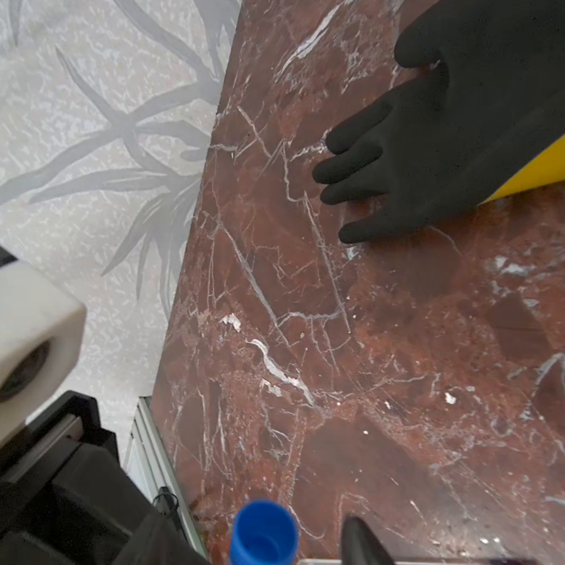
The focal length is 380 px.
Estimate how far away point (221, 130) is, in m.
0.54
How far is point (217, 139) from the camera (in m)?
0.55
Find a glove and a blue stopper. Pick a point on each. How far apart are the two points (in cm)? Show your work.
Glove: pixel (524, 47), depth: about 18.0 cm
Blue stopper: pixel (264, 546), depth: about 8.5 cm
Gap in the image plane: about 21.2 cm
Depth gap = 18.0 - 8.5 = 9.5 cm
Distance = sqrt(gap in the image plane^2 + depth gap^2) = sqrt(21.2^2 + 9.5^2) = 23.2 cm
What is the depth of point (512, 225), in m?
0.19
